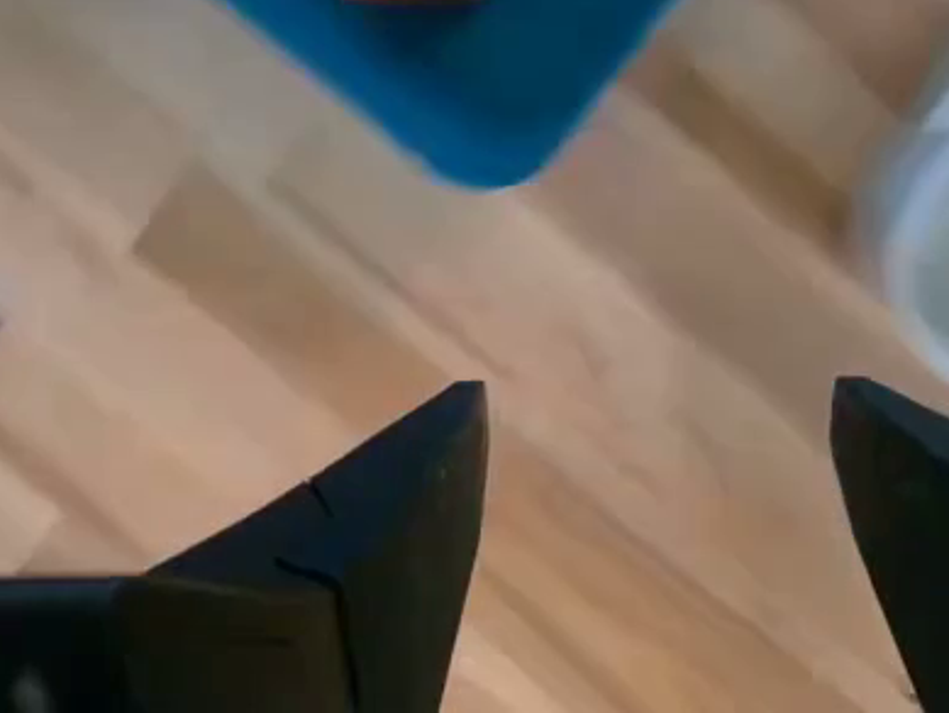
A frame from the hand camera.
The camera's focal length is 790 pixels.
Is the gripper located right or left of the blue bin at column 476, row 76 in the camera view?
right

To steer the gripper away from the blue bin at column 476, row 76, which vertical direction in the image is correct?
down

Hey, if I nudge the gripper 6 centimeters forward, are the fingertips going to end up past the blue bin at column 476, row 76?
no

